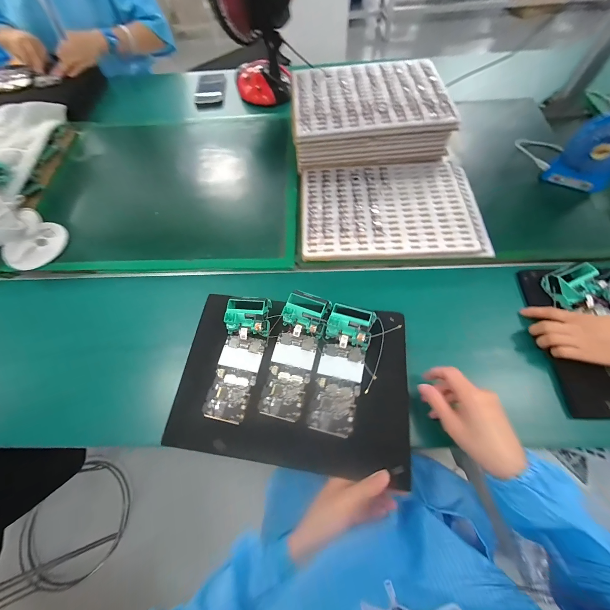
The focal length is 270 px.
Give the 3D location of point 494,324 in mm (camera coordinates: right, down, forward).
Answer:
(396, 40, 565)

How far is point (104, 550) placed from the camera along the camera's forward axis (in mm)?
916

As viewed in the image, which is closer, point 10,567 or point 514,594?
point 514,594

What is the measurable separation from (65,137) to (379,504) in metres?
1.02

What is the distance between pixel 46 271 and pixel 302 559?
2.154ft

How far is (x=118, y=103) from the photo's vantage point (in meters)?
0.85

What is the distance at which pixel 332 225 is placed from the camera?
0.52 meters

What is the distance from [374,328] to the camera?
435 millimetres

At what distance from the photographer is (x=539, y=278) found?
466mm

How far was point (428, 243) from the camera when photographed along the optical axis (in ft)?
1.60

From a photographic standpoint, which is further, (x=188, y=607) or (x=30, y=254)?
(x=30, y=254)

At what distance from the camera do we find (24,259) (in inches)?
20.22

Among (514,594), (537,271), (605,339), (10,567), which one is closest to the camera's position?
(514,594)

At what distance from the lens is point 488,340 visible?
23.01 inches

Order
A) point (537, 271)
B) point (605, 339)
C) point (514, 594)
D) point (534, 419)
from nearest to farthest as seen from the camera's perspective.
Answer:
1. point (514, 594)
2. point (605, 339)
3. point (537, 271)
4. point (534, 419)

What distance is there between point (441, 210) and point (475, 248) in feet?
0.33

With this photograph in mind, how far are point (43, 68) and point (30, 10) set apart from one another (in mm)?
161

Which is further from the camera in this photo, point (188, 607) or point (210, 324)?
point (210, 324)

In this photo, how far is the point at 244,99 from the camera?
0.78m

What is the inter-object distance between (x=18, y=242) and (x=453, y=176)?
856 millimetres

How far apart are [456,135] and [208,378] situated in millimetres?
908

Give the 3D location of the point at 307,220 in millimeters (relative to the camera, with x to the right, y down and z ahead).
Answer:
(5, -167, 531)

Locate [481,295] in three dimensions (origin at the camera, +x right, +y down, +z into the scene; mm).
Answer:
(373, -21, 572)
